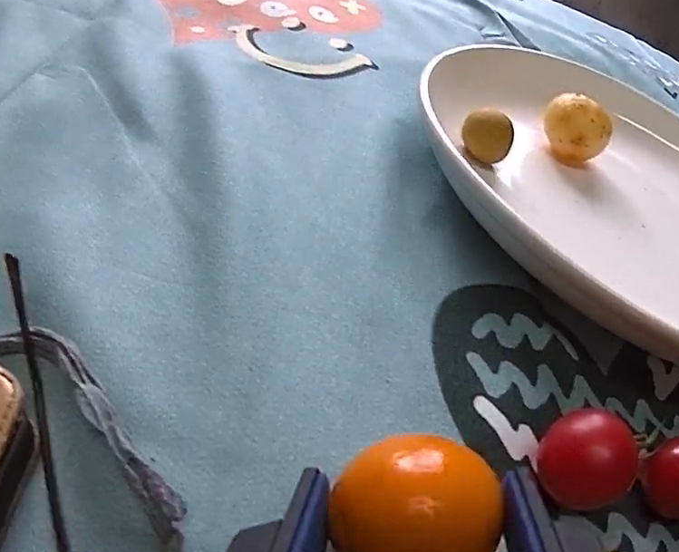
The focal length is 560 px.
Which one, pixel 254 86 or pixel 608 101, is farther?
pixel 608 101

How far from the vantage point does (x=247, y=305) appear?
0.545ft

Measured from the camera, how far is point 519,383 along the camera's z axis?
172 millimetres

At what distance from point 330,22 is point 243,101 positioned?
4.51 inches

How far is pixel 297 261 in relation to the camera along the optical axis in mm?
184

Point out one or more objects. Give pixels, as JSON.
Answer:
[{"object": "black cord", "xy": [43, 426]}]

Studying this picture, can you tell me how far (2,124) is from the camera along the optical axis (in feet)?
0.634

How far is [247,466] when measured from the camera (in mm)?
133

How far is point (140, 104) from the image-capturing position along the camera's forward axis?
219mm

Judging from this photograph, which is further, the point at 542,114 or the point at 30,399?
the point at 542,114

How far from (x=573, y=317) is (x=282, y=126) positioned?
0.143 m

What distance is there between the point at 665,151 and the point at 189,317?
32.4 cm

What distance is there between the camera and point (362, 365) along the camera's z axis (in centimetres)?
16.2

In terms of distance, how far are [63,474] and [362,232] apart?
0.130 meters

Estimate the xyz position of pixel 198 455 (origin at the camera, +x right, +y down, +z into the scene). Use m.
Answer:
(-0.036, 0.044, 0.132)

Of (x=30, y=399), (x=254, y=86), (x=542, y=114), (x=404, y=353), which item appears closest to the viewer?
(x=30, y=399)

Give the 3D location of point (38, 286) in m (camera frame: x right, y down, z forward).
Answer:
(-0.091, 0.001, 0.151)

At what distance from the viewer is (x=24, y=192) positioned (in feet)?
0.572
